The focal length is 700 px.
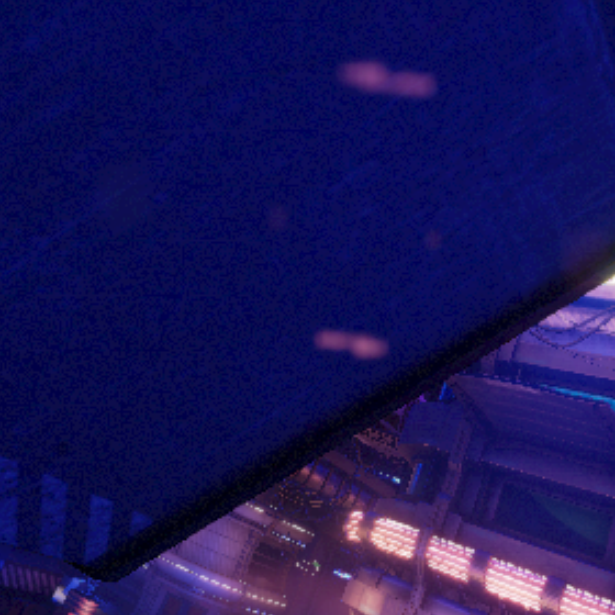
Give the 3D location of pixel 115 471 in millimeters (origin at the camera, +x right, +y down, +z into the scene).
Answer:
(-1235, 1040, 4906)

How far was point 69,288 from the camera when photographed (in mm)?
3659

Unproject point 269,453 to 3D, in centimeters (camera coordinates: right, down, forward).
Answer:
(-25, 102, 527)

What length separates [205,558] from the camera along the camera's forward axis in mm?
46433

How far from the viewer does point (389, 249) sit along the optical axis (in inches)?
159

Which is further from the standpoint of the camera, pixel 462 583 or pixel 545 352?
pixel 545 352

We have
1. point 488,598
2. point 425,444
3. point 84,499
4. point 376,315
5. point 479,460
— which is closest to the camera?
point 376,315

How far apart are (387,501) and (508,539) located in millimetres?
4048

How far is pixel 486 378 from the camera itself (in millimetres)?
15721

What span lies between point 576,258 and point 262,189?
2.31 m

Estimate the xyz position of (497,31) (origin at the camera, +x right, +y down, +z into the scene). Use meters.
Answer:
(0.91, -1.32, 3.15)

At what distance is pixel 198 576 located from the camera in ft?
148

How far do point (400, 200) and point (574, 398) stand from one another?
12.2m

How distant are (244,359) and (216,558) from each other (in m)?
45.0

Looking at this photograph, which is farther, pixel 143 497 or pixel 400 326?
pixel 143 497

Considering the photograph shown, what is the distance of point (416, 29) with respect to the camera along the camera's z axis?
3.04 m

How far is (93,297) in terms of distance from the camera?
3.74m

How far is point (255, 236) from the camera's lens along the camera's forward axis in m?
3.71

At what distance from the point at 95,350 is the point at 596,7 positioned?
320 cm

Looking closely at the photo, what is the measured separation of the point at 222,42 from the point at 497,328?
2.89 m

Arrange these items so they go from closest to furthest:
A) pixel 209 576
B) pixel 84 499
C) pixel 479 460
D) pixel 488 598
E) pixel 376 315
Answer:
1. pixel 376 315
2. pixel 84 499
3. pixel 488 598
4. pixel 479 460
5. pixel 209 576

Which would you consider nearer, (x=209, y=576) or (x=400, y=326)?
(x=400, y=326)

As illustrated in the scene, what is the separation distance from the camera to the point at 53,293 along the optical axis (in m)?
3.65
